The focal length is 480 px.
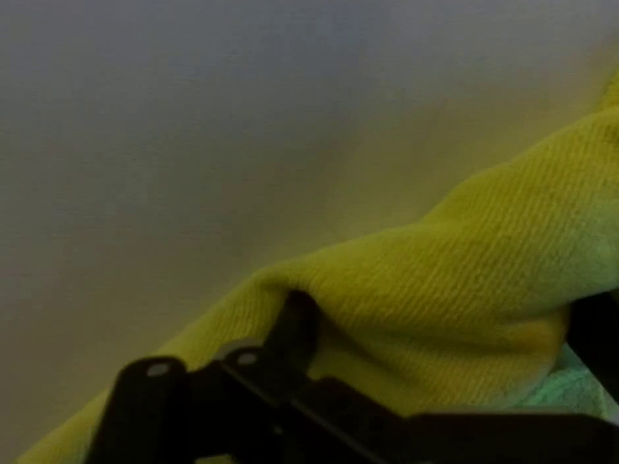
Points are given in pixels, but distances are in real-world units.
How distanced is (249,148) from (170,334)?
71mm

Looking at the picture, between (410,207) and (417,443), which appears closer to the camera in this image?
(417,443)

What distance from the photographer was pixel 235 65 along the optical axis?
144 mm

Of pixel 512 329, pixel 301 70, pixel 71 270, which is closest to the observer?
pixel 512 329

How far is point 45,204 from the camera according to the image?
0.532ft

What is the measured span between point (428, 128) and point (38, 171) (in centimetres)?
12.1

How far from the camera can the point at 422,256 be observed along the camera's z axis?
12.2 cm

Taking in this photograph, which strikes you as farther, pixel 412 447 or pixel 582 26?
pixel 582 26

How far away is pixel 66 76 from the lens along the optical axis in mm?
150

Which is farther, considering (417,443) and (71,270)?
(71,270)

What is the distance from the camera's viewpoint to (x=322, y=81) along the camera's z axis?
143mm

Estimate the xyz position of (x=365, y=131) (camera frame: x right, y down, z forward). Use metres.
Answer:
(0.017, -0.030, 0.145)

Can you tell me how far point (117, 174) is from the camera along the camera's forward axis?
0.514ft

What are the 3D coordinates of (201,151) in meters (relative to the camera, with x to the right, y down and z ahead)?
(-0.033, -0.025, 0.152)

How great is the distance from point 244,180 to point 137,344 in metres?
0.070

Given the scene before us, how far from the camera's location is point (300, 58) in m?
0.141

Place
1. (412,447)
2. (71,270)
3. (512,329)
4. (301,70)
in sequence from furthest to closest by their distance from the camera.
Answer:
(71,270) > (301,70) > (512,329) > (412,447)

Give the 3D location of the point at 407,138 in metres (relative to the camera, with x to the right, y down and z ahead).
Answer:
(0.030, -0.028, 0.144)

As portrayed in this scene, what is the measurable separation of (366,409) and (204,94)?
0.339 feet

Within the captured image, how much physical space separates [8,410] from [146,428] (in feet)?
0.420

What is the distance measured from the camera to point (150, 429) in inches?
3.57

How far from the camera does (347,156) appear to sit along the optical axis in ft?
0.485

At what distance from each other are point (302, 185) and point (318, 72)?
0.111 feet
